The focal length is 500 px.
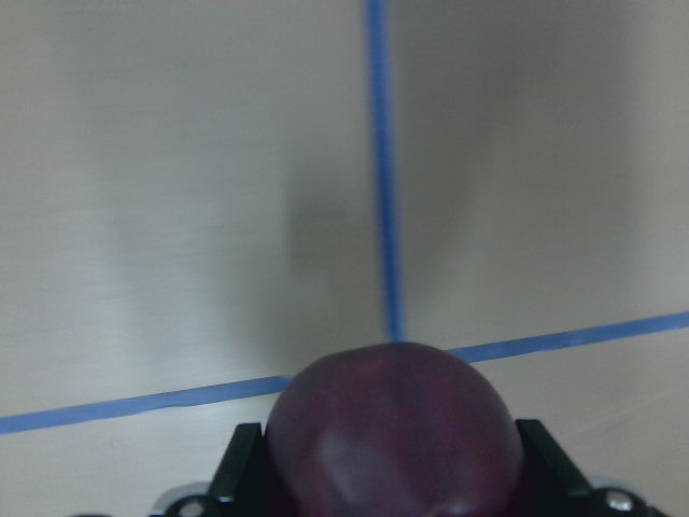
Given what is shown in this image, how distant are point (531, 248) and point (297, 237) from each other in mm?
129

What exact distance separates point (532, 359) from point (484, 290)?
0.176ft

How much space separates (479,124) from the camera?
0.846 feet

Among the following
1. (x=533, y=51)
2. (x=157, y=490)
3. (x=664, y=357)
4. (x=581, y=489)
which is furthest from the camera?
(x=664, y=357)

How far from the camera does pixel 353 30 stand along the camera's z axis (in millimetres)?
240

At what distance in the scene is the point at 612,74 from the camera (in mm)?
261

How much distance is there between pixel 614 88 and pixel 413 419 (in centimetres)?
22.8

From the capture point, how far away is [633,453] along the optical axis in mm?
318

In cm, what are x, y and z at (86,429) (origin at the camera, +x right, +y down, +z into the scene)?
(-13.8, 9.0, 26.5)

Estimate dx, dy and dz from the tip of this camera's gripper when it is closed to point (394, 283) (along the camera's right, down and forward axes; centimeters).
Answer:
(1.3, -4.5, 11.1)

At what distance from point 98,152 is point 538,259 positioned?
234 mm

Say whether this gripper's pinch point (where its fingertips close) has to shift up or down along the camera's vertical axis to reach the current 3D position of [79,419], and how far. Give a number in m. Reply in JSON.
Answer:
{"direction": "down", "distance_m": 0.026}

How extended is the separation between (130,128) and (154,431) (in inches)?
6.24

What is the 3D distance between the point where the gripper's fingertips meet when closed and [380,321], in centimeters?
11.7

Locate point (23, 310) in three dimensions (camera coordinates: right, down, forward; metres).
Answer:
(-0.161, 0.025, 0.247)

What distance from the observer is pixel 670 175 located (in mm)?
279

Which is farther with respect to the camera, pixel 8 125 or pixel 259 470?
pixel 8 125

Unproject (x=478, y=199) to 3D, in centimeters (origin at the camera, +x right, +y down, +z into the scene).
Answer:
(7.0, -3.2, 26.7)

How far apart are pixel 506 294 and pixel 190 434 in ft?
0.63

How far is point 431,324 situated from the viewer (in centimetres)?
27.9

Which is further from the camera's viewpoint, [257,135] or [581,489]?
[257,135]

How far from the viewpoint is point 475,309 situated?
0.920ft

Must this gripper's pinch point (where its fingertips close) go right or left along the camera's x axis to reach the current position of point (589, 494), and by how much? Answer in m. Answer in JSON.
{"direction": "right", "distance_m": 0.041}

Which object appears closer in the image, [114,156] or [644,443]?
[114,156]

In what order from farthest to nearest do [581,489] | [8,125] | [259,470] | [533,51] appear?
[533,51] > [8,125] > [259,470] > [581,489]

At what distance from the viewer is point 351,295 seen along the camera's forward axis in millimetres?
269

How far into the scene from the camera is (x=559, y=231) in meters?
0.28
